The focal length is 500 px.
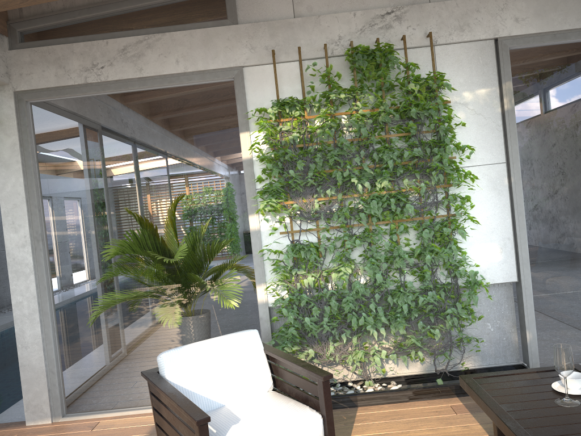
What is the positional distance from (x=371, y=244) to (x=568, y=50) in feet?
7.13

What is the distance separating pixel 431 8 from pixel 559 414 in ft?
9.76

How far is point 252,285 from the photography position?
4022 mm

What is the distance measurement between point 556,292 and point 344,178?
1.92m

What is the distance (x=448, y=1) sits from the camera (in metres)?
3.89

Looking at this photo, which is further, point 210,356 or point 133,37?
point 133,37

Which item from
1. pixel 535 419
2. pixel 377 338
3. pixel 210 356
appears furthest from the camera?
pixel 377 338

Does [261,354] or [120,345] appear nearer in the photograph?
[261,354]

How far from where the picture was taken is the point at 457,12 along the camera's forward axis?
3894 millimetres

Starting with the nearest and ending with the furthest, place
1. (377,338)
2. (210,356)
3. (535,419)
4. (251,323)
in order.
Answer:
(535,419)
(210,356)
(377,338)
(251,323)

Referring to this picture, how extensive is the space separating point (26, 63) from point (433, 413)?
158 inches

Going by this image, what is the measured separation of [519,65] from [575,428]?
280 centimetres

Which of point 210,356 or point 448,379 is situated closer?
point 210,356

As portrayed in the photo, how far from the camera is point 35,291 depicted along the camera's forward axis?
157 inches

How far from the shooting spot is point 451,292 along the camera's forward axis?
12.6 feet

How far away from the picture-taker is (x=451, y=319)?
3.84 metres

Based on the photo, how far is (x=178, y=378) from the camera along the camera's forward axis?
2.85m

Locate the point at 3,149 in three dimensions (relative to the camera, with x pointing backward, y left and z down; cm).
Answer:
(-398, 227, -54)

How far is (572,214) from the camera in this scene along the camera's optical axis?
3.97 m

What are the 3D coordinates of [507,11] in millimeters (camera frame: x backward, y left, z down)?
(-3887, -1677, -1593)

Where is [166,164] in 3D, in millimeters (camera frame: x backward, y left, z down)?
(-4014, 989, -428)

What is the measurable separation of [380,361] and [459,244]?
113 cm

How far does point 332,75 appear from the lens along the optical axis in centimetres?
396
